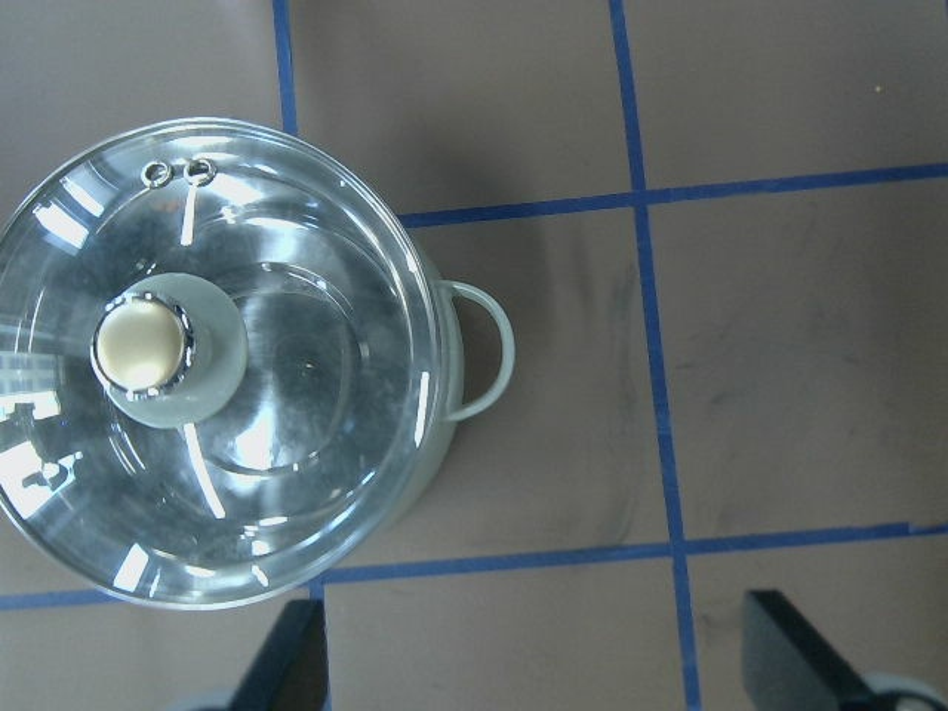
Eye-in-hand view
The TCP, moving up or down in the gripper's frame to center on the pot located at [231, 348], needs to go 4.8 cm up.
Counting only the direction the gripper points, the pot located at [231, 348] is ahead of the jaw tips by 15.5 cm.
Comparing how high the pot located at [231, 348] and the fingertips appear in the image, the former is higher.
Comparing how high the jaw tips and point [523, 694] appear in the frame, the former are higher.
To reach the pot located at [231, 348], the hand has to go left.
